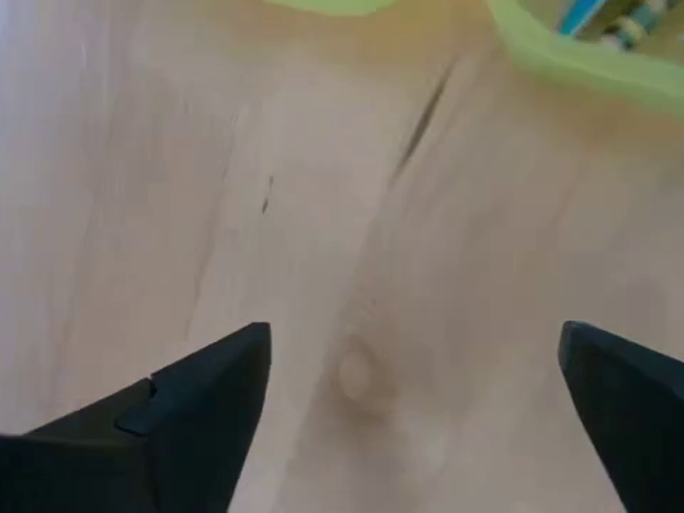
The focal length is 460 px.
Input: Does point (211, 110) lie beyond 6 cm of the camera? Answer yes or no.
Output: yes
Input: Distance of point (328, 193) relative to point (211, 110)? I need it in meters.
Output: approx 0.045 m
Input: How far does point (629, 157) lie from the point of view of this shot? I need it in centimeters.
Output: Around 11.6 cm.
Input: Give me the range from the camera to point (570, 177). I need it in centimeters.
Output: It's roughly 12.0 cm from the lens.
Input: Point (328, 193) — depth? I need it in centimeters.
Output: About 13.8 cm from the camera.
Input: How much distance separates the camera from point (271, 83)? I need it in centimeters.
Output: Close to 13.9 cm.
